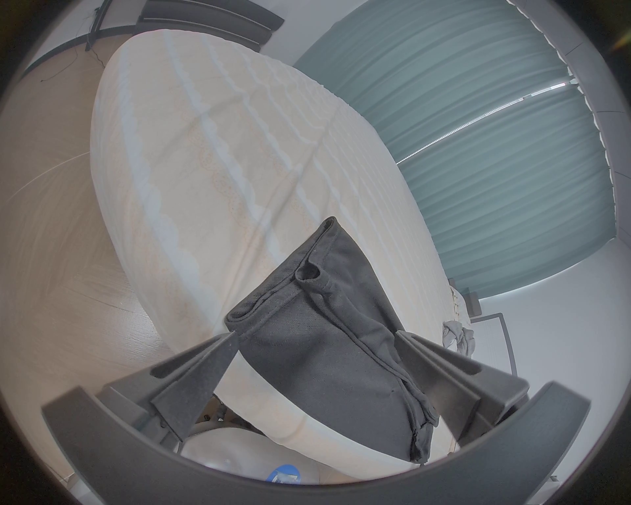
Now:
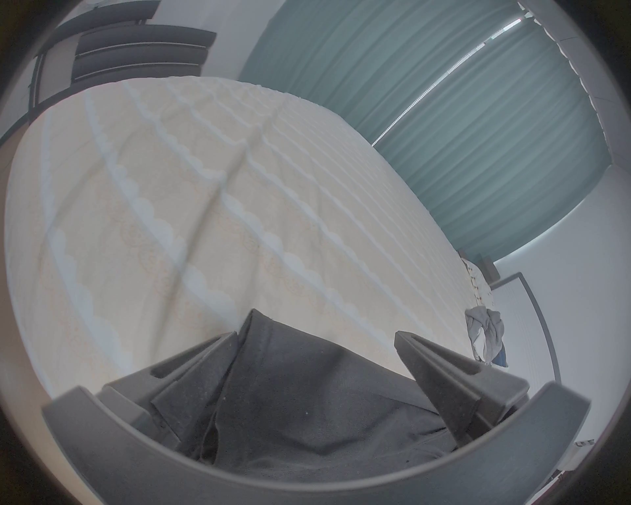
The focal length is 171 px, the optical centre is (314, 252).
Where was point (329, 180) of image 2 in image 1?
[365, 176]
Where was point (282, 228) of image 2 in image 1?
[339, 190]
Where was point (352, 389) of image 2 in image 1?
[368, 293]
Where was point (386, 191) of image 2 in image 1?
[400, 201]
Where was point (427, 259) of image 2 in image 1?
[420, 262]
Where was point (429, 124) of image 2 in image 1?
[450, 159]
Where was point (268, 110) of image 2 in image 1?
[330, 111]
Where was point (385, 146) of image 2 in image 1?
[407, 168]
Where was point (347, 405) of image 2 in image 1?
[364, 302]
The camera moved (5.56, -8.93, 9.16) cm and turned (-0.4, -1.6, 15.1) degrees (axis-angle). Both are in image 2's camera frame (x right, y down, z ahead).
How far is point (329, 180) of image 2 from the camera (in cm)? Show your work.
In image 1: (365, 176)
Lens distortion: too large to triangulate
Depth by eye ≈ 30.6 cm
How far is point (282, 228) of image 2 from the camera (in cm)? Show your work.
In image 1: (339, 190)
Lens distortion: small
Without the rotation = (339, 190) rotated by (0.4, 1.6, -15.1) degrees = (327, 183)
Parallax in x = 327 − 282 = 45 px
Pixels from centre = 327 − 314 = 13 px
Depth = (focal length × move right − pixels from centre × move ahead) / parallax = (171 × 5.56 − 13 × 9.16) / 45 = (950.76 − 119.08) / 45 = 831.68 / 45 = 18.5 cm
